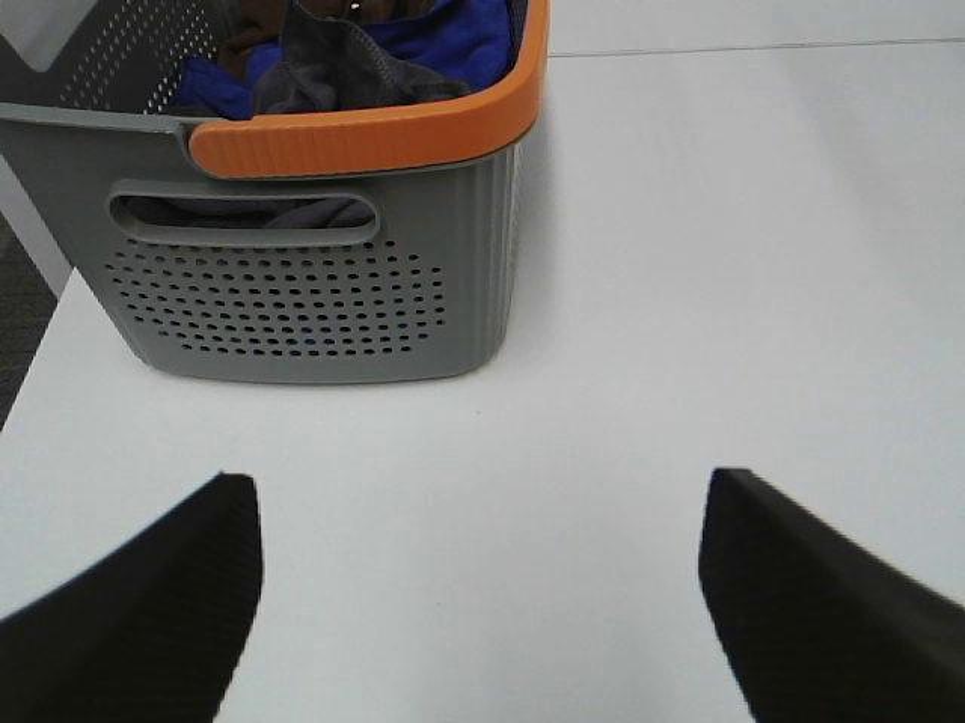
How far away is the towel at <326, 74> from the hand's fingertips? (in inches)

16.2

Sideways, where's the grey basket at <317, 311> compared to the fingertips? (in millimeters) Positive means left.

80

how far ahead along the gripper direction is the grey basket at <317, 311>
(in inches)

10.3

